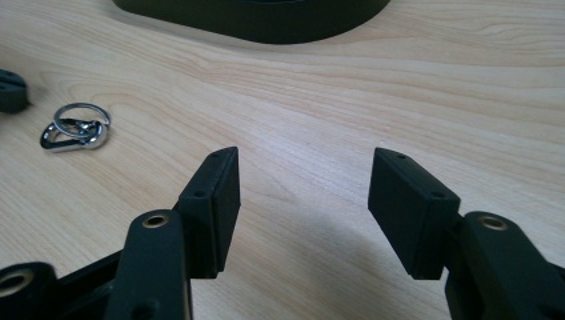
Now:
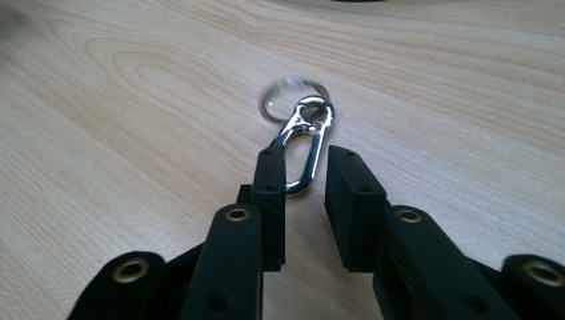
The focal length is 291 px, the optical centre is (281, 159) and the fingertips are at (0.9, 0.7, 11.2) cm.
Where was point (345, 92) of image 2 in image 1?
[272, 115]
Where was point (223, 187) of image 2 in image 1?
[168, 196]
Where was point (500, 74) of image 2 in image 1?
[396, 93]
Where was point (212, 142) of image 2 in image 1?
[163, 161]
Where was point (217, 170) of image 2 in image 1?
[165, 183]
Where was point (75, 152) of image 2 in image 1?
[51, 176]
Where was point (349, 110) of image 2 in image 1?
[274, 128]
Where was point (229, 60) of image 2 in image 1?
[184, 96]
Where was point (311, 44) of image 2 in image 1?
[249, 79]
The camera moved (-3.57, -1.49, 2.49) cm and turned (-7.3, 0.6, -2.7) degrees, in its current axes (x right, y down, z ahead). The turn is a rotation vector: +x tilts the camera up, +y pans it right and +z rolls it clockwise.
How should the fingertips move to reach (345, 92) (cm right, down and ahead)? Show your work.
In image 1: (272, 115)
Lens distortion: small
Corrected for the turn = (272, 115) rotated by (7.3, -0.6, 2.7) degrees = (272, 76)
Disparity in x = 272 - 345 = -73 px
Pixels from centre = 272 - 281 = -9 px
Depth = (focal length * move right - pixels from centre * move ahead) / disparity = (291 * (-3.57) - (-9) * 2.49) / (-73) = (-1038.87 - (-22.41)) / (-73) = -1016.46 / (-73) = 13.9 cm
Right of the camera = (x - centre x) * depth / focal length = (345 - 281) * 13.9 / 291 = 3.1 cm
Down from the camera = (y - centre y) * depth / focal length = (92 - 159) * 13.9 / 291 = -3.2 cm
Offset = (right, down, depth) - fingertips = (3.1, -3.2, 13.9) - (0.9, 0.7, 11.2) = (2.2, -3.9, 2.7) cm
Between the fingers? no
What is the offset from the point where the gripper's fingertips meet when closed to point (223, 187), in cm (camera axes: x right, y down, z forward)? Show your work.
In image 1: (168, 196)
Lens distortion: small
Corrected for the turn = (168, 196) rotated by (7.3, -0.6, 2.7) degrees = (165, 153)
Disparity in x = 165 - 223 = -58 px
Pixels from centre = 165 - 281 = -116 px
Depth = (focal length * move right - pixels from centre * move ahead) / disparity = (291 * (-3.57) - (-116) * 2.49) / (-58) = (-1038.87 - (-288.84)) / (-58) = -750.03 / (-58) = 12.9 cm
Right of the camera = (x - centre x) * depth / focal length = (223 - 281) * 12.9 / 291 = -2.6 cm
Down from the camera = (y - centre y) * depth / focal length = (187 - 159) * 12.9 / 291 = 1.2 cm
Offset = (right, down, depth) - fingertips = (-2.6, 1.2, 12.9) - (0.9, 0.7, 11.2) = (-3.5, 0.5, 1.7) cm
Between the fingers? maybe
